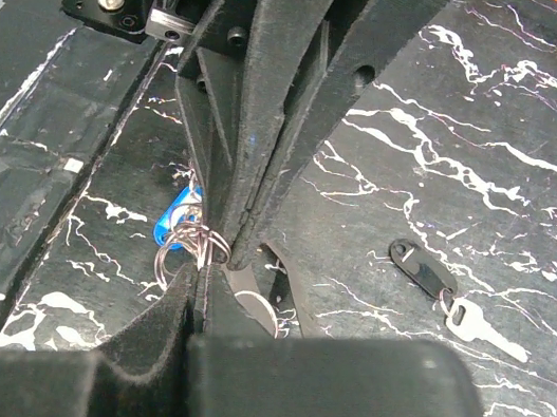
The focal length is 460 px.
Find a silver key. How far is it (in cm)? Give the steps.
Pixel: (474, 329)
Opposite edges: (450, 310), (527, 356)
Size in pixels = √((527 − 450)² + (356 − 310)²) = 90 px
Real size ≈ 5.3 cm
Distance = focal length × real size ÷ size in pixels = 460 × 5.3 ÷ 90 = 27.1 cm
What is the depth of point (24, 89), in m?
0.318
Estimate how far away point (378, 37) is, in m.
0.133
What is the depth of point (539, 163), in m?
0.341
